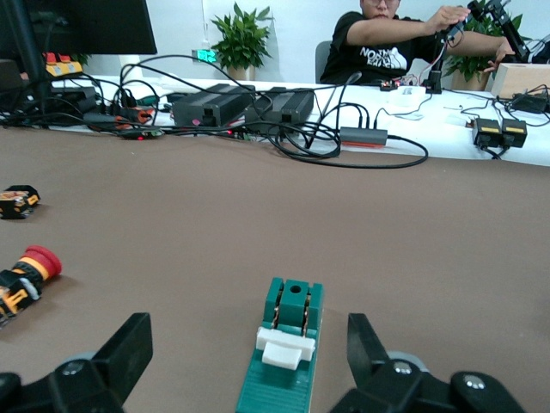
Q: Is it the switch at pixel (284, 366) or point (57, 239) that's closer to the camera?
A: switch at pixel (284, 366)
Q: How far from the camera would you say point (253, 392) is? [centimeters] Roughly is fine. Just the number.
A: 21
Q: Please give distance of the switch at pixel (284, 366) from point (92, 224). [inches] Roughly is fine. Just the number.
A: 13
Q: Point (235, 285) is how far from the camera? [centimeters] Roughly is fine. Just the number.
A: 33
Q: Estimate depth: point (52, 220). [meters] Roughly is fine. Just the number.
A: 0.43
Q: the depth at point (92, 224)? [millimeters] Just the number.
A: 425
